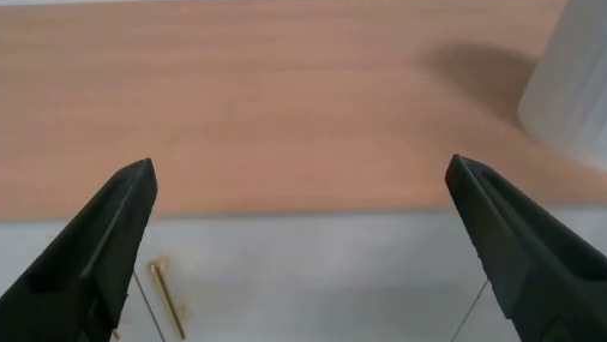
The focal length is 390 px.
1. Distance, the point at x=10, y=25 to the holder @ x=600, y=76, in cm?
81.9 cm
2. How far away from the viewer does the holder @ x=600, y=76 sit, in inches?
13.0 in
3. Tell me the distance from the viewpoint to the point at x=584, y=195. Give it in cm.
34.2 cm
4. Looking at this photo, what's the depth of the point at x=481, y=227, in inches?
4.3 in
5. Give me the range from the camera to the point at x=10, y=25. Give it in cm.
63.4 cm
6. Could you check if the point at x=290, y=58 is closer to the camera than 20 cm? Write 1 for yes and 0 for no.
0
